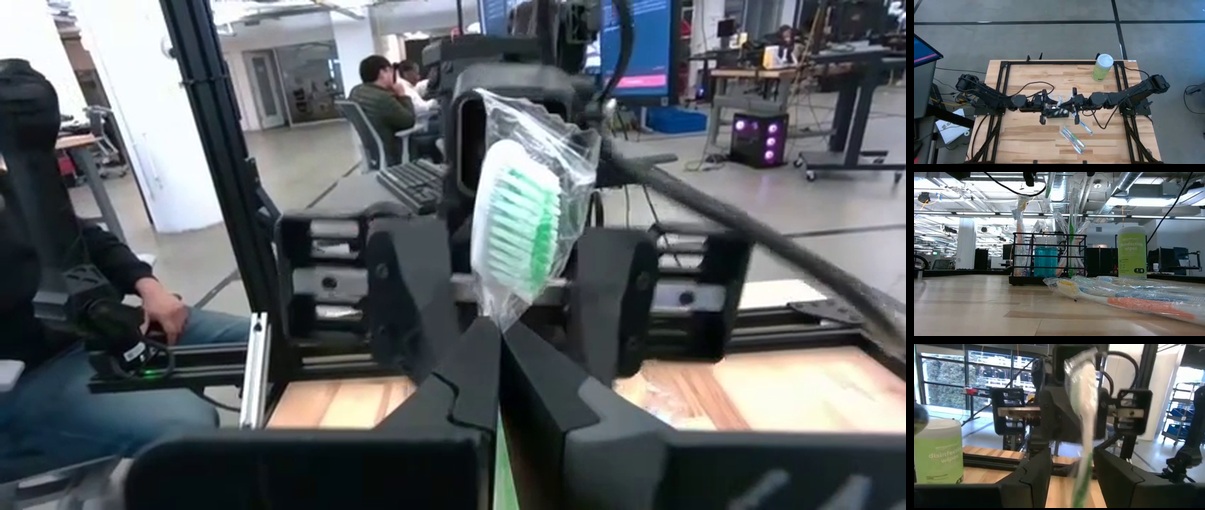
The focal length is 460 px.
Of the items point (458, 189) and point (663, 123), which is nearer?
point (458, 189)

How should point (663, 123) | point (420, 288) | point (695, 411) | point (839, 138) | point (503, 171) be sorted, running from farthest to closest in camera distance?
point (663, 123)
point (839, 138)
point (695, 411)
point (420, 288)
point (503, 171)

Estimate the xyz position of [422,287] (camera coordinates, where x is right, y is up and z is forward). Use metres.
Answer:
(-0.010, -0.010, 0.150)

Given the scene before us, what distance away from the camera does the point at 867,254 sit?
2.63m

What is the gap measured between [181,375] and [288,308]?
542 millimetres

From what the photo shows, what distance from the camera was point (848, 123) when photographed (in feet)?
12.44

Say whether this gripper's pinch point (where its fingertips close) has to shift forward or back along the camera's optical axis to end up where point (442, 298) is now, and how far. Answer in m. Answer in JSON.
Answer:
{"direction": "forward", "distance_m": 0.037}

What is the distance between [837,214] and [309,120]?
4.88 meters

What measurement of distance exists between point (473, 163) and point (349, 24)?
17.764 feet

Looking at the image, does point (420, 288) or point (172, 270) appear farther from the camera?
point (172, 270)

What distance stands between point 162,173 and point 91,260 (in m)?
3.65

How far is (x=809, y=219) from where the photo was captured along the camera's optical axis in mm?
3160

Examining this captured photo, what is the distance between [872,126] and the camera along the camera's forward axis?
440.3 centimetres

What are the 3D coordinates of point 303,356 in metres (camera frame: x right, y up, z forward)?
(-0.206, -0.137, 0.634)

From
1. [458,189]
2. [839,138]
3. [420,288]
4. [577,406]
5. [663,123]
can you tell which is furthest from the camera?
[663,123]

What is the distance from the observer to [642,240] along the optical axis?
16.0cm

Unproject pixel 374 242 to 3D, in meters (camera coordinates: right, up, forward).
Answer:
(-0.028, 0.005, 0.165)

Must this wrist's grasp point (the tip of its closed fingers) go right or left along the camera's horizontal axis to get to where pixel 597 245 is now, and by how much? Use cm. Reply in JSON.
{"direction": "right", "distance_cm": 4.0}

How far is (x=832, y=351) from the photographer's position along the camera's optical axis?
1.841ft

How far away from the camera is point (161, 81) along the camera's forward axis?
11.369 feet

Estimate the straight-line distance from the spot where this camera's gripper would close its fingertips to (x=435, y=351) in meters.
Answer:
0.03

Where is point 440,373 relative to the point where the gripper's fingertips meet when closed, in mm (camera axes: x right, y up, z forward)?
(-12, 0, -35)

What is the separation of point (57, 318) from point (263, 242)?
0.914 feet

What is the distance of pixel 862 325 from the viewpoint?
1.867 ft

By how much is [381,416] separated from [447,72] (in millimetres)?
419

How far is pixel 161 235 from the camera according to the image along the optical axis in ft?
12.82

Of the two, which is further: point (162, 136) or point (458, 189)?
point (162, 136)
